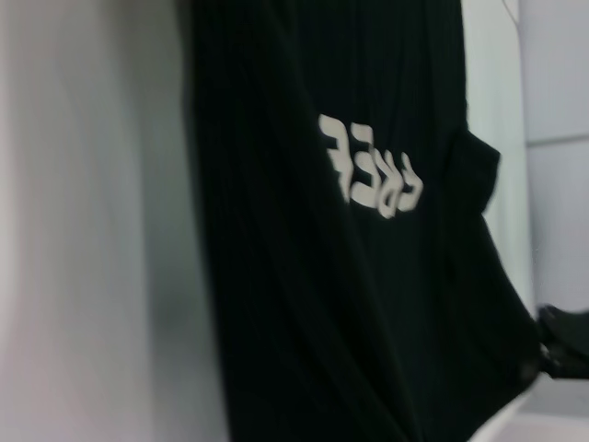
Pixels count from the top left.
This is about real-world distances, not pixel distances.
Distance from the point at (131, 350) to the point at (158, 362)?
approximately 0.014 m
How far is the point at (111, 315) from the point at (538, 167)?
approximately 0.840 m
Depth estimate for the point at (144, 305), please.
approximately 0.195 m
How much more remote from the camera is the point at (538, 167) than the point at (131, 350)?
approximately 0.695 m
